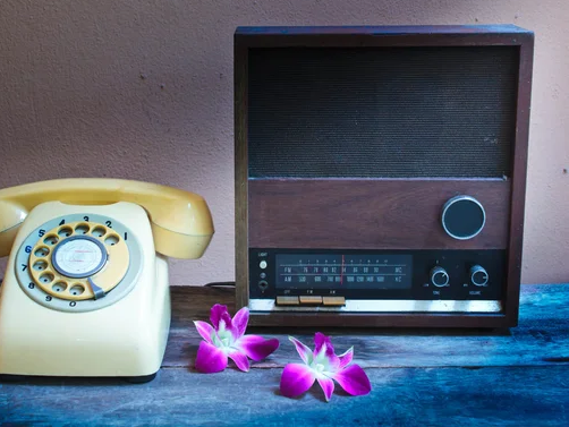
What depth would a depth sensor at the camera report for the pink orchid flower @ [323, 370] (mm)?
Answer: Roughly 998 mm from the viewpoint.
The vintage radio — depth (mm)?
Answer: Looks like 1061 mm.
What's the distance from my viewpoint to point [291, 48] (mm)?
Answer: About 1038 mm.
